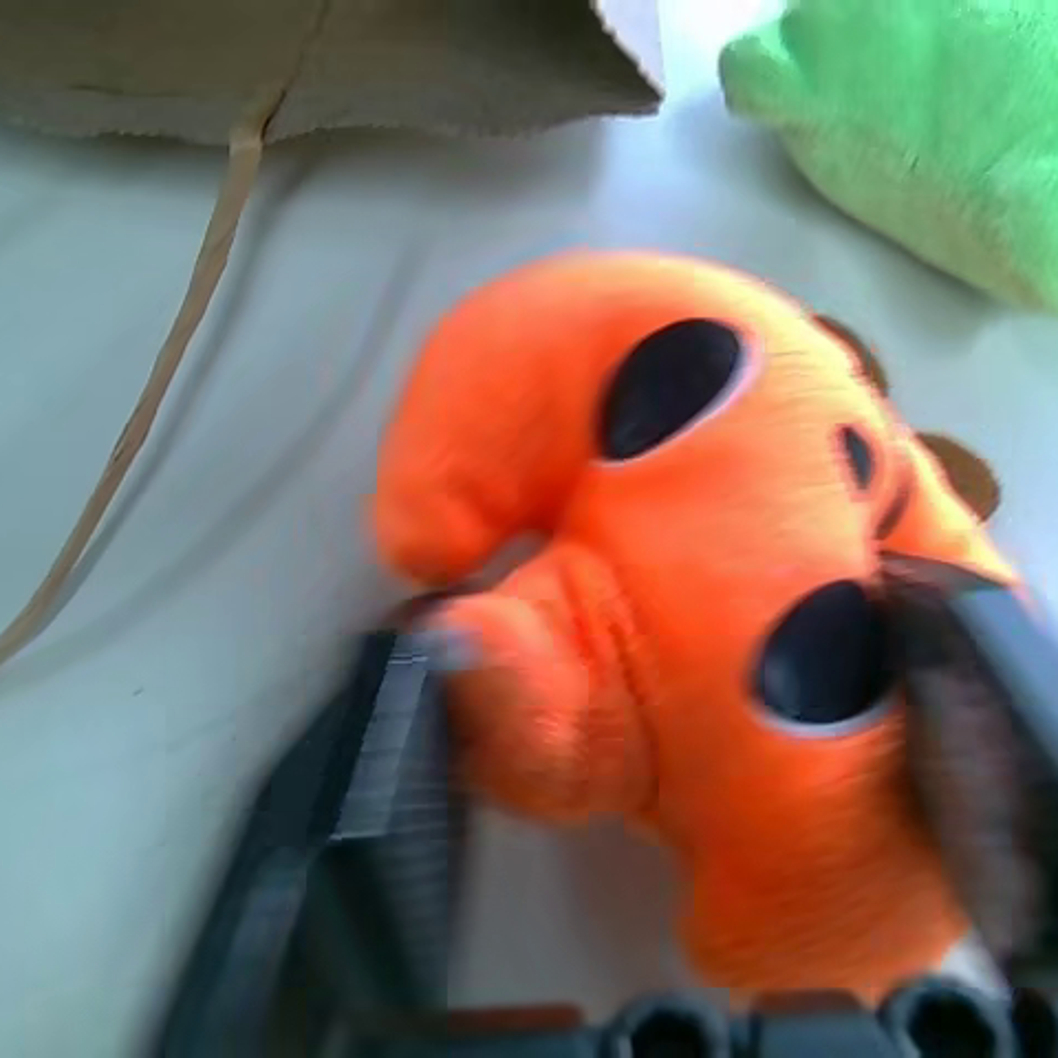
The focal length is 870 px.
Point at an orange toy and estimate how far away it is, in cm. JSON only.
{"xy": [710, 583], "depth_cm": 8.6}
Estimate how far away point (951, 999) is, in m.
0.06
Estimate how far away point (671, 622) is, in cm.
8.6
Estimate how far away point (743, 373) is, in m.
0.09
